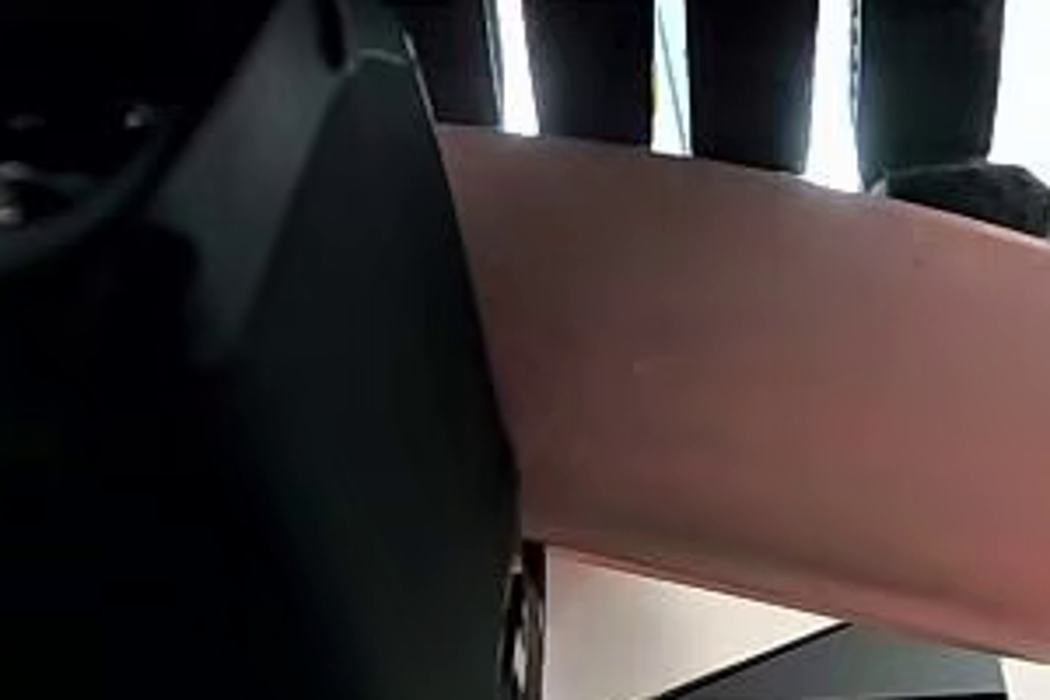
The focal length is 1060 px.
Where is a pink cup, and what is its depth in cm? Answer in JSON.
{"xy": [939, 425], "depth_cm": 8.4}
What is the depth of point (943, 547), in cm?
8.4
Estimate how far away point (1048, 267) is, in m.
0.087
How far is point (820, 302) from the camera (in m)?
0.085
